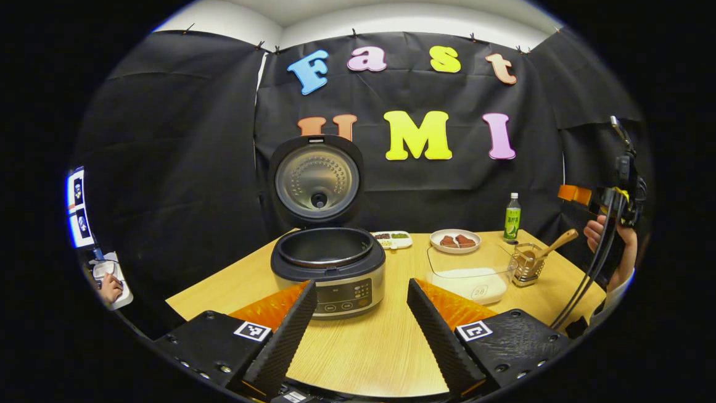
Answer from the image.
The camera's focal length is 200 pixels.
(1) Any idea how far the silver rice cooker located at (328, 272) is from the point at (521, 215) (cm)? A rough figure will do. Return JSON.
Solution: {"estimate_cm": 101}
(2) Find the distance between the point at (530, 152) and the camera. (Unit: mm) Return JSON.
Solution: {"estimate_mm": 693}
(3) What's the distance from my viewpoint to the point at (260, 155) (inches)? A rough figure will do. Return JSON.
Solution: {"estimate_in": 37}
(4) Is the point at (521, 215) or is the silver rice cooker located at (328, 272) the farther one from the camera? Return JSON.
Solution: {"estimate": "point at (521, 215)"}
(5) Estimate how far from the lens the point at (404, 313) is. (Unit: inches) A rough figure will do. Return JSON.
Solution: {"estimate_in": 12}
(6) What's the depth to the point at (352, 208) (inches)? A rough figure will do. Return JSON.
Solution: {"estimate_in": 18}
